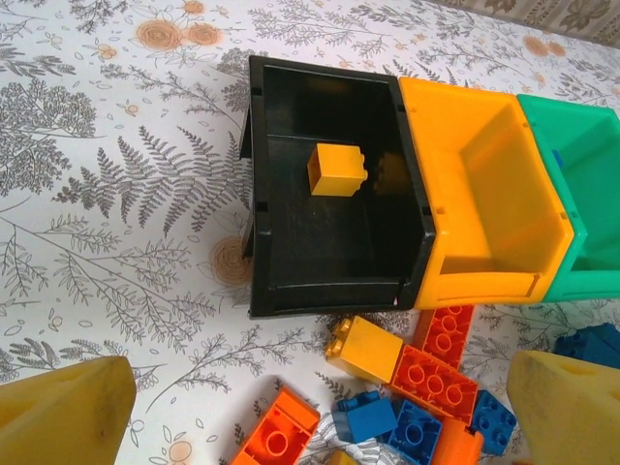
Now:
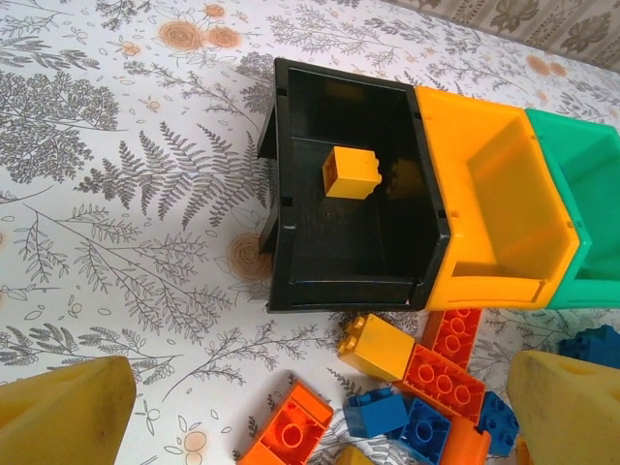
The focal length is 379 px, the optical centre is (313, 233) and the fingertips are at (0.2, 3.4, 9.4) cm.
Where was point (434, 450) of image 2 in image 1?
[425, 453]
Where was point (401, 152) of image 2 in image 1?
[387, 146]
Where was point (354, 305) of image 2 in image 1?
[338, 308]
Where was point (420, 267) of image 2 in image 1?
[407, 266]
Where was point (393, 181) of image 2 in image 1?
[380, 176]
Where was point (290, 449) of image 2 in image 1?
[275, 457]
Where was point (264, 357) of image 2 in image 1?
[250, 363]
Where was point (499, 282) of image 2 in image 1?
[491, 278]
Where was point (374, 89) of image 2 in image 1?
[356, 82]
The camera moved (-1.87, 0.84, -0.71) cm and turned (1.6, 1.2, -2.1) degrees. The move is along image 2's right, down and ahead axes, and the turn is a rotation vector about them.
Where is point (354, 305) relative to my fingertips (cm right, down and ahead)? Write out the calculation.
Same point in image 1: (338, 308)
Lens distortion: small
Corrected for the turn = (338, 308) rotated by (-1.6, -1.2, 2.1) degrees = (327, 320)
Disparity in x = 327 - 354 = -27 px
Pixels from centre = 327 - 313 = 14 px
Depth = (focal length * move right - pixels from centre * move ahead) / disparity = (379 * (-1.87) - 14 * (-0.71)) / (-27) = (-708.73 - (-9.94)) / (-27) = -698.79 / (-27) = 25.9 cm
Right of the camera = (x - centre x) * depth / focal length = (354 - 313) * 25.9 / 379 = 2.8 cm
Down from the camera = (y - centre y) * depth / focal length = (305 - 233) * 25.9 / 379 = 4.9 cm
From the fingertips = (right, down, depth) - fingertips = (2.8, 4.9, 25.9) - (0.2, 3.4, 9.4) = (2.6, 1.5, 16.5) cm
Between the fingers? no
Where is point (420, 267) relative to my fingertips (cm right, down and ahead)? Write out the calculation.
Same point in image 1: (407, 266)
Lens distortion: small
Corrected for the turn = (407, 266) rotated by (-1.6, -1.2, 2.1) degrees = (397, 280)
Disparity in x = 397 - 420 = -23 px
Pixels from centre = 397 - 313 = 84 px
Depth = (focal length * move right - pixels from centre * move ahead) / disparity = (379 * (-1.87) - 84 * (-0.71)) / (-23) = (-708.73 - (-59.64)) / (-23) = -649.09 / (-23) = 28.2 cm
Right of the camera = (x - centre x) * depth / focal length = (420 - 313) * 28.2 / 379 = 8.0 cm
Down from the camera = (y - centre y) * depth / focal length = (267 - 233) * 28.2 / 379 = 2.5 cm
From the fingertips = (right, down, depth) - fingertips = (8.0, 2.5, 28.2) - (0.2, 3.4, 9.4) = (7.8, -0.9, 18.8) cm
Between the fingers? no
